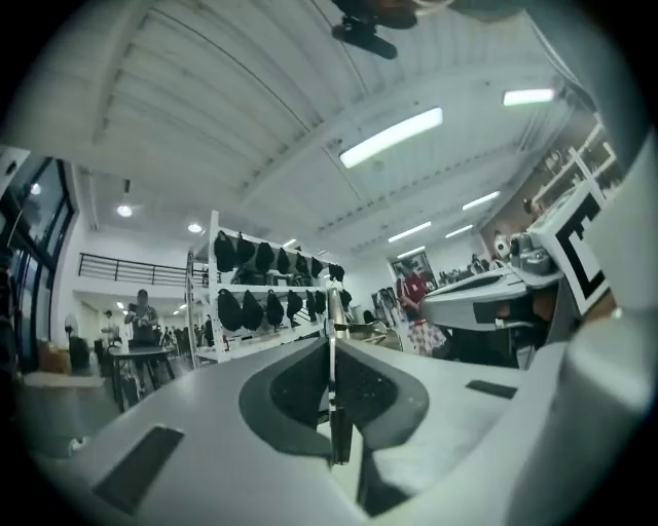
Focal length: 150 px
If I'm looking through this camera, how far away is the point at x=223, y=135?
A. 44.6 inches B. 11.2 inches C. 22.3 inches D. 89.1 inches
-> A
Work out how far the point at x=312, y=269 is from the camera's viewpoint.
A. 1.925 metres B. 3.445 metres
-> A
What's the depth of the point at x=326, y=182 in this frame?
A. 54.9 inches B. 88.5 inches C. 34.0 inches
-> B
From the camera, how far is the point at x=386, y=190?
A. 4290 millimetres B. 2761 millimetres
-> B
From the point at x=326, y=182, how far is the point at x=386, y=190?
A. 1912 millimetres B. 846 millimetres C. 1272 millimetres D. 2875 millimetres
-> C
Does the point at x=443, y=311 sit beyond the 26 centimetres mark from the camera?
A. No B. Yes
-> A
